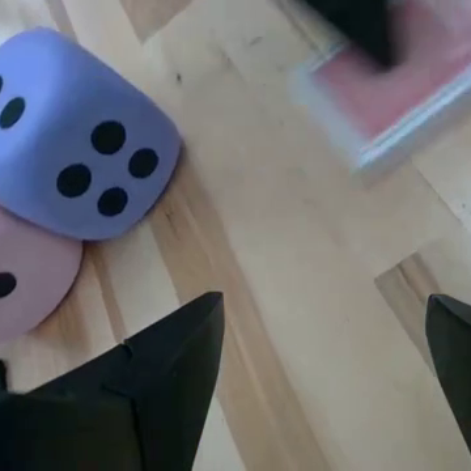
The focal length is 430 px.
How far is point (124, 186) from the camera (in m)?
0.220
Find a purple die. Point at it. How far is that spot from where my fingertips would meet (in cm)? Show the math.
Where the fingertips would meet: pixel (328, 309), depth ≈ 10.9 cm
Purple die: pixel (67, 143), depth ≈ 18.7 cm
Forward = object depth - fingertip depth = 18.7 - 10.9 = 7.8 cm
Right of the fingertips ≈ -10.8 cm
Down from the fingertips ≈ -6.0 cm
Distance = √(forward² + right² + down²) = √(7.8² + (-10.8)² + (-6.0)²) = 14.6 cm
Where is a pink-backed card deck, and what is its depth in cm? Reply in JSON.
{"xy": [381, 110], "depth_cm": 20.6}
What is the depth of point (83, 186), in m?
0.202
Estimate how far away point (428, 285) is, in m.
0.175
